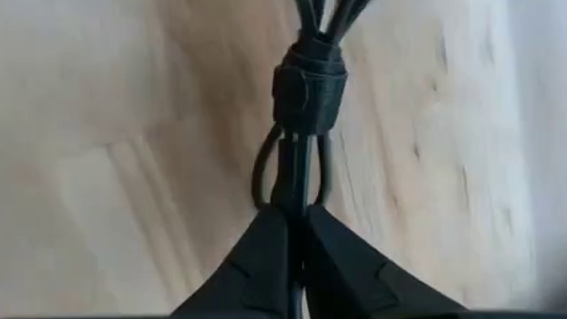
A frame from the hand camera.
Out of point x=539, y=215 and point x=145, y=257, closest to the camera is point x=145, y=257.
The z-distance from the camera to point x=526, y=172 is 15.8 centimeters.
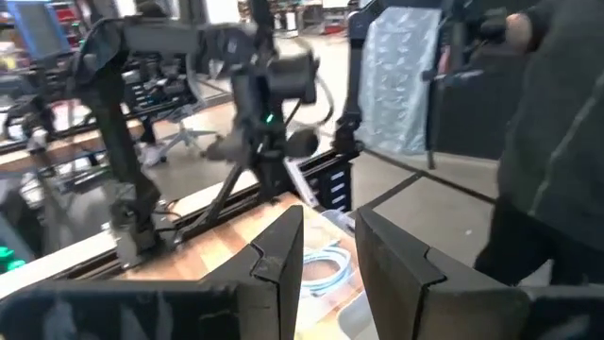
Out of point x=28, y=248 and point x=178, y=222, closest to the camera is point x=178, y=222.
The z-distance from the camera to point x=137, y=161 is 60.6 centimeters.
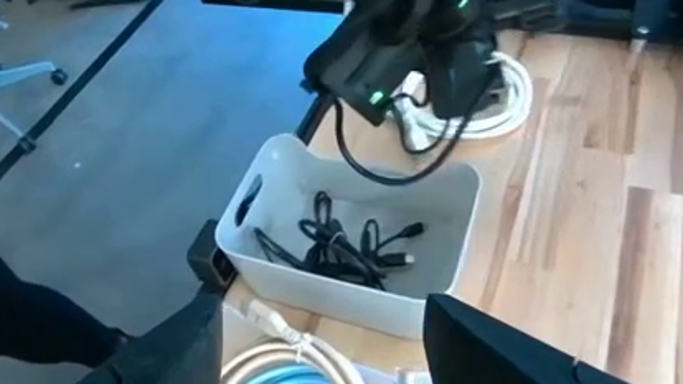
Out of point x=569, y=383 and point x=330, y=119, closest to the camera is point x=569, y=383.
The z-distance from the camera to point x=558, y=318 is 45.3 centimeters.
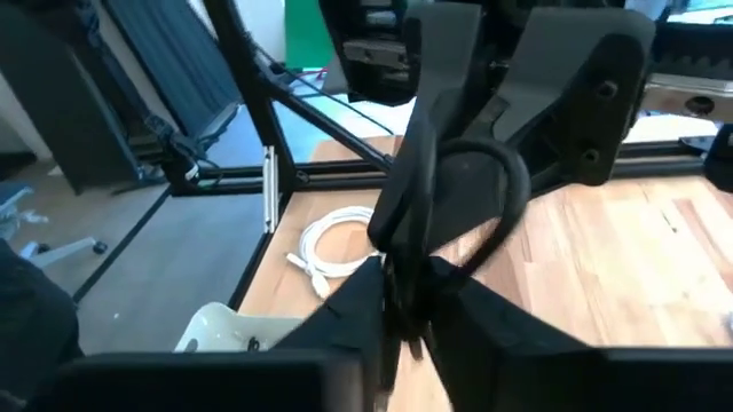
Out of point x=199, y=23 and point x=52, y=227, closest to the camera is point x=52, y=227.
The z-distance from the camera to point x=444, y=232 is 10.5 centimeters.
